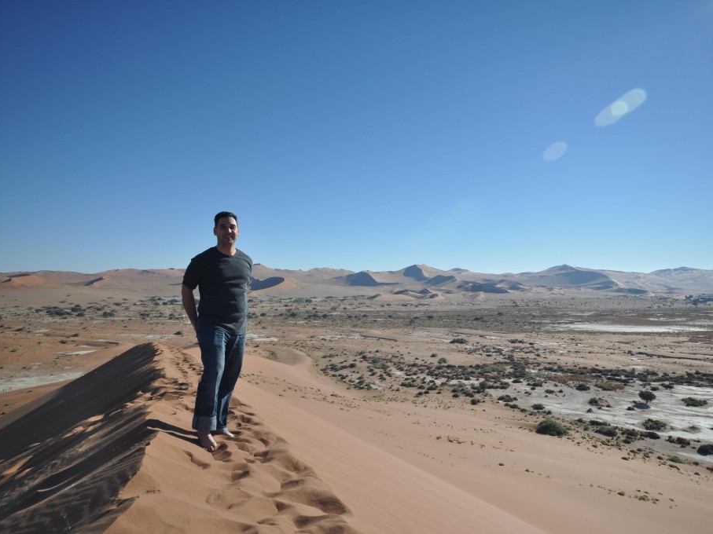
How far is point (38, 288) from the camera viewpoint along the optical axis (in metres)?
81.0

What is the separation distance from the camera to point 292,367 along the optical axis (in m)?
23.3

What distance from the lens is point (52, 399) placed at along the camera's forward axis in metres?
9.82

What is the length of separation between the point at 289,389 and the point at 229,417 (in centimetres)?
1078

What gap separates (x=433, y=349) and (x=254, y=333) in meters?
21.1

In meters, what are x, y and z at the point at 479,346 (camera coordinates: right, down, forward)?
(13.16, 8.57, 38.84)

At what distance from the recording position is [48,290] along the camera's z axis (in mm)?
78982

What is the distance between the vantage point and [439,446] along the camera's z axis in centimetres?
938

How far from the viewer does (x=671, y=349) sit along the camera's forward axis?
120ft

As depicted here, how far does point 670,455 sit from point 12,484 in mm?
16476

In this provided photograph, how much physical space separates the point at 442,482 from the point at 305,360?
2237cm

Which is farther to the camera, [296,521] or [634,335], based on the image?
[634,335]

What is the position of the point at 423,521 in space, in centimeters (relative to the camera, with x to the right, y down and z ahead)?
(59, 225, 323)

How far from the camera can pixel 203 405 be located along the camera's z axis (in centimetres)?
343

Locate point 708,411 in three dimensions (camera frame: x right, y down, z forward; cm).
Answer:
(1736, 715, 1748)

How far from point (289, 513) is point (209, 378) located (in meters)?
1.47

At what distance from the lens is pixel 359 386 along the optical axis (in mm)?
20965

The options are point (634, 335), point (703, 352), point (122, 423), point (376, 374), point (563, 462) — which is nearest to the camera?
point (122, 423)

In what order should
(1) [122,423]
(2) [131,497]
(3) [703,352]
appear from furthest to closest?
(3) [703,352] > (1) [122,423] > (2) [131,497]

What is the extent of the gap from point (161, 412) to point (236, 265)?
200 centimetres

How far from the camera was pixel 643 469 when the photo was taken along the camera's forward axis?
985 cm

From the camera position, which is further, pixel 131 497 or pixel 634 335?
pixel 634 335

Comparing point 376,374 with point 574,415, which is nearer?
point 574,415
